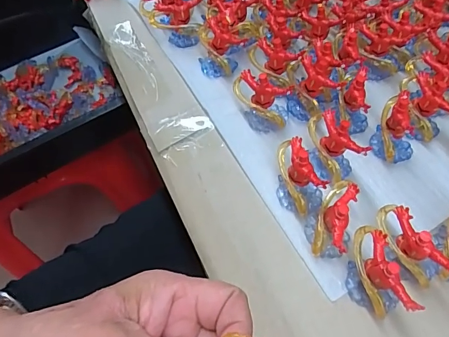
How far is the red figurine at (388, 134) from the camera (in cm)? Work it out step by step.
Endpoints: (400, 92), (397, 162)
Real size ≈ 5.6 cm
Size in pixels = √((400 - 397)² + (162 - 92)²) = 70 px
Focal length ≈ 390 px
Distance from the camera = focal length × real size / size in pixels = 390 × 5.6 / 70 = 31.2 cm
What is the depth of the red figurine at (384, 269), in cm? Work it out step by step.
Endpoints: (362, 226), (406, 310)
Real size ≈ 6.1 cm
Size in pixels = √((406 - 362)² + (310 - 226)²) = 95 px
Distance from the camera = focal length × real size / size in pixels = 390 × 6.1 / 95 = 25.0 cm
